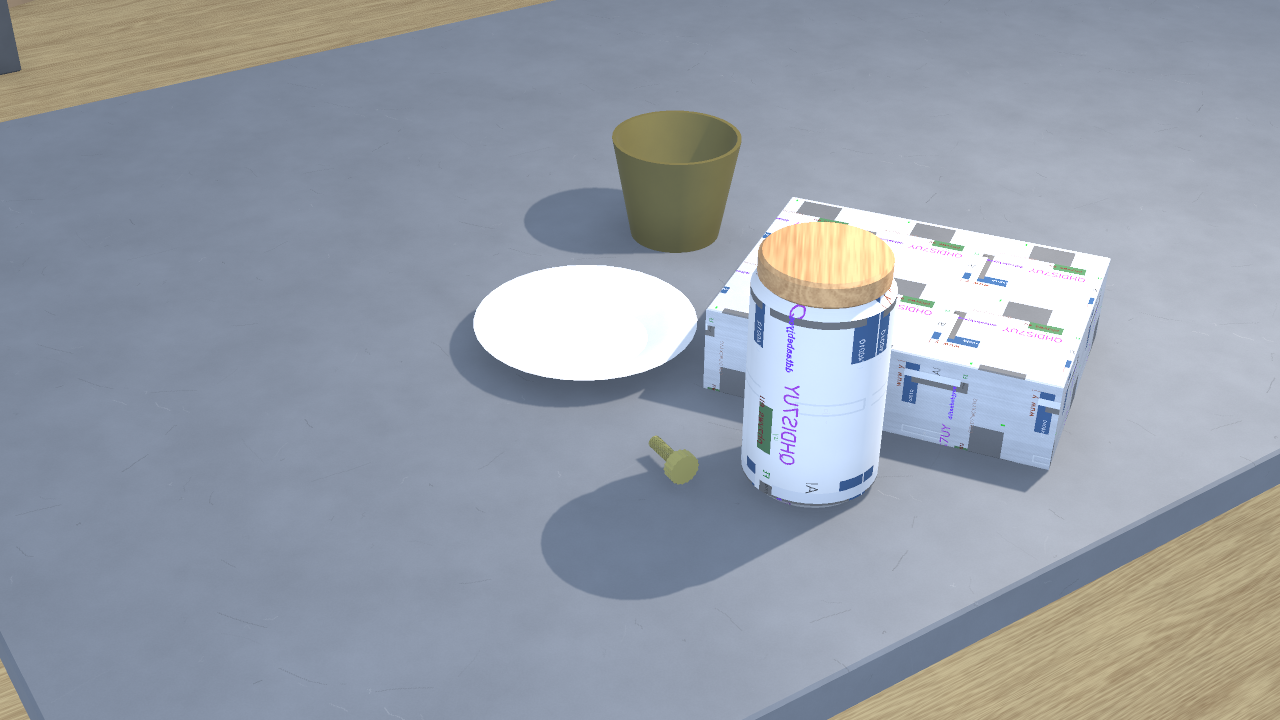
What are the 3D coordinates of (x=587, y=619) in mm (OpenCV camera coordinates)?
(-27, 132, 818)

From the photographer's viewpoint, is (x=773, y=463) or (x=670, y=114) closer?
(x=773, y=463)

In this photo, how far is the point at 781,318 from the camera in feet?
2.74

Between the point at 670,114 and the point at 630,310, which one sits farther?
the point at 670,114

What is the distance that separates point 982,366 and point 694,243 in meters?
0.29

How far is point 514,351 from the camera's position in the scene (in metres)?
1.01

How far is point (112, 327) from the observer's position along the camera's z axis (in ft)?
3.46

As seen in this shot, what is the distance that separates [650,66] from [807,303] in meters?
0.66

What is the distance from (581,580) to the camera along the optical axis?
0.84 metres

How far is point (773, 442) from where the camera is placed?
87.7 cm

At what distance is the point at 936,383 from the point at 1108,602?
3.321 feet

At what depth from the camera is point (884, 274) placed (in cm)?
83.1

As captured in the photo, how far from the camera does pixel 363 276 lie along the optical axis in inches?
43.85

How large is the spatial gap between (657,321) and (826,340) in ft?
0.77

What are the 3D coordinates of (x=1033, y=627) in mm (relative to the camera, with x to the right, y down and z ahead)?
(442, 300, 1799)

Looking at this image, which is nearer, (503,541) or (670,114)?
(503,541)

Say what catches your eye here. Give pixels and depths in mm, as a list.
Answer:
- jar [817, 363]: 840 mm
- bolt [675, 461]: 905 mm

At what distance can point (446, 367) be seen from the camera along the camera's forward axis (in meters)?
1.02
